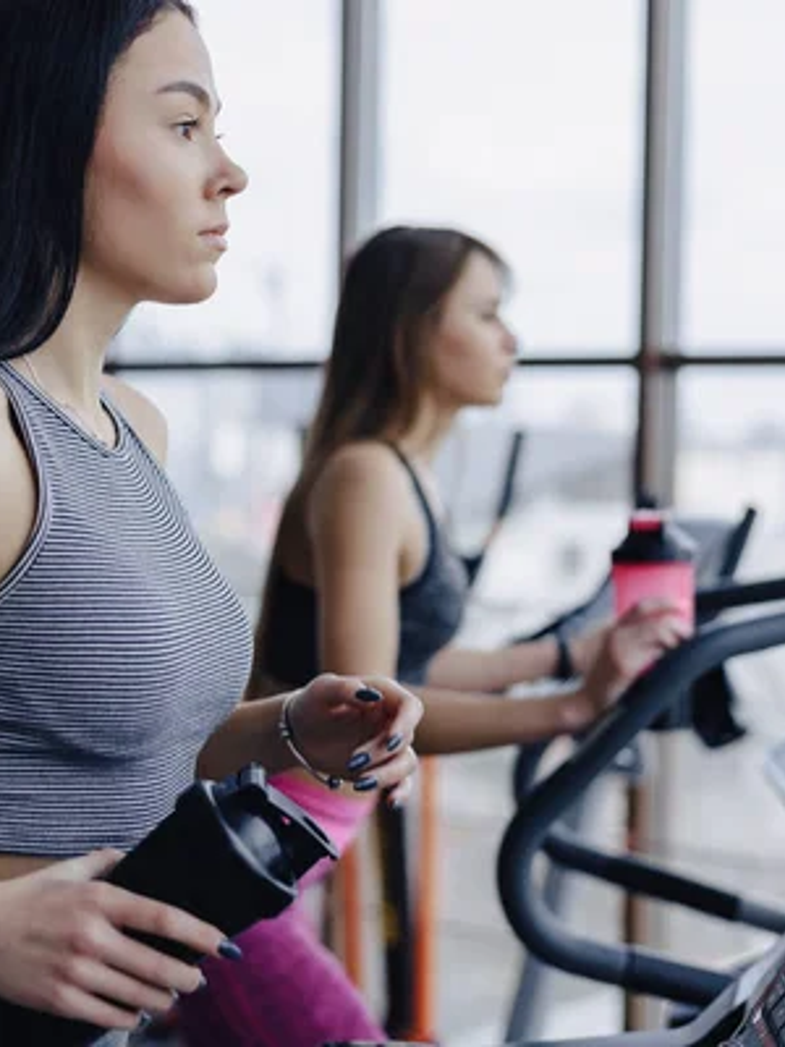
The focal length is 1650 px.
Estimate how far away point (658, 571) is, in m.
1.819
